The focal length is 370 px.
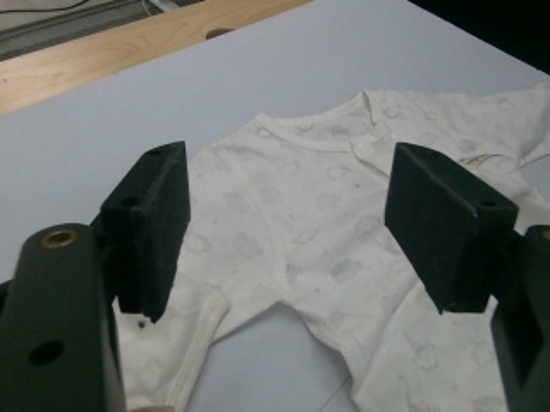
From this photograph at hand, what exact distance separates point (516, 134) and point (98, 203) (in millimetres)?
372

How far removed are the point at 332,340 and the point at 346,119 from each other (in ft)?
0.653

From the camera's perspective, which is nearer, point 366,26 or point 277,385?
point 277,385

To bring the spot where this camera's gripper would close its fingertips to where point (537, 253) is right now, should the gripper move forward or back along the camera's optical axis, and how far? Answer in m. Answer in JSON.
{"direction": "back", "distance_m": 0.037}

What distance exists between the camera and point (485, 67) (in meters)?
0.424

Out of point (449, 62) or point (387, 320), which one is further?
point (449, 62)

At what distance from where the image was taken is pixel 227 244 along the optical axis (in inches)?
9.48

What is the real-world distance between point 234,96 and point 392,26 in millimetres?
246

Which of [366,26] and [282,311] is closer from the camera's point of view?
[282,311]

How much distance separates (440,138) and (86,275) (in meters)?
0.339

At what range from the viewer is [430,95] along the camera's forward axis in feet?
1.237

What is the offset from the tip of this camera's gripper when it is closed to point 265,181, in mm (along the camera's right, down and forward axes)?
(-9, -14, 170)

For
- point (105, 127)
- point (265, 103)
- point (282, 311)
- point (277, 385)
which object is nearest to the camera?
point (277, 385)

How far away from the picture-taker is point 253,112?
0.323 metres

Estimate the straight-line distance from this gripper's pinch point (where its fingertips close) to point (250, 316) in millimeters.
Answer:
128

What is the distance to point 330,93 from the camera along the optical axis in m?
0.355

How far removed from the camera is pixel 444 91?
1.269 ft

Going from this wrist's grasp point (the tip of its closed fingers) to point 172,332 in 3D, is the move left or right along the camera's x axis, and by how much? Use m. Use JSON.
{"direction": "left", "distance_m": 0.058}

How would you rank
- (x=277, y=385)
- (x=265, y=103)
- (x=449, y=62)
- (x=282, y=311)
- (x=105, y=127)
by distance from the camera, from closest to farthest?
(x=277, y=385) < (x=282, y=311) < (x=105, y=127) < (x=265, y=103) < (x=449, y=62)

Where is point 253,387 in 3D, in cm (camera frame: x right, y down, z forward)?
(-1.1, 9.5, 19.3)

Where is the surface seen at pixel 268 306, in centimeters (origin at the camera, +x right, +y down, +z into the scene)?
(-0.4, 6.0, 22.1)

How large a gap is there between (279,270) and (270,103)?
0.164m

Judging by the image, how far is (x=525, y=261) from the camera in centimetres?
7.2

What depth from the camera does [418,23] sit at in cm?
46.7

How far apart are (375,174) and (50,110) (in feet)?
0.860

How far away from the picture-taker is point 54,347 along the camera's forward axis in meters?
0.052

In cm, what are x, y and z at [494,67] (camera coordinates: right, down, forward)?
(24.8, -15.7, 42.7)
